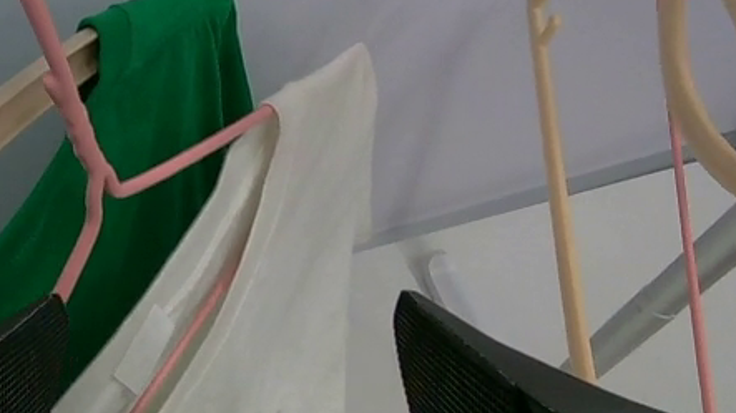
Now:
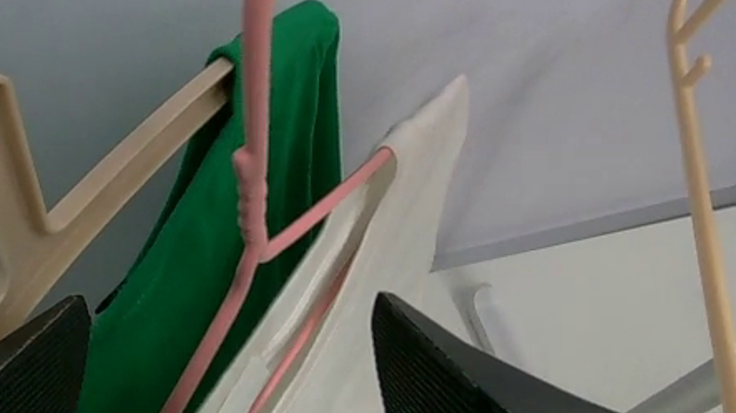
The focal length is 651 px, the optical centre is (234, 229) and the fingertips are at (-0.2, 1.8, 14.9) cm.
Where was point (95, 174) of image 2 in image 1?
out of view
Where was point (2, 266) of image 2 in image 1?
out of view
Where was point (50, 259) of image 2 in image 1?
out of view
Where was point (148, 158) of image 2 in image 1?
[16, 116]
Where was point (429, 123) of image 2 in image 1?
[319, 86]
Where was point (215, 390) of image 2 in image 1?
[113, 339]
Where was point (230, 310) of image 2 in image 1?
[87, 240]
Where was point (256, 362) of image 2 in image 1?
[158, 312]
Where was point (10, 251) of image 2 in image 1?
out of view
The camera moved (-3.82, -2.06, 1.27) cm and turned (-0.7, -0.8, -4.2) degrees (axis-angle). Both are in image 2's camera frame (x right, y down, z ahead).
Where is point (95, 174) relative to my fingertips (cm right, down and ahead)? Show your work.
Match in image 1: out of view, so can't triangulate
Estimated depth ≈ 17.3 cm
Right of the camera = (x - centre x) × depth / focal length = (95 - 234) × 17.3 / 651 = -3.7 cm
Down from the camera = (y - centre y) × depth / focal length = (174 - 229) × 17.3 / 651 = -1.5 cm
From the fingertips = (right, down, depth) - fingertips = (-3.7, -1.5, 17.3) - (-0.2, 1.8, 14.9) = (-3.5, -3.3, 2.4) cm
Between the fingers? no
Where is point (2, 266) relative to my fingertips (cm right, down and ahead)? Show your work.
Match in image 1: out of view, so can't triangulate
Estimated depth ≈ 14.3 cm
Right of the camera = (x - centre x) × depth / focal length = (2 - 234) × 14.3 / 651 = -5.1 cm
Down from the camera = (y - centre y) × depth / focal length = (266 - 229) × 14.3 / 651 = 0.8 cm
From the fingertips = (right, down, depth) - fingertips = (-5.1, 0.8, 14.3) - (-0.2, 1.8, 14.9) = (-4.9, -1.0, -0.6) cm
Between the fingers? maybe
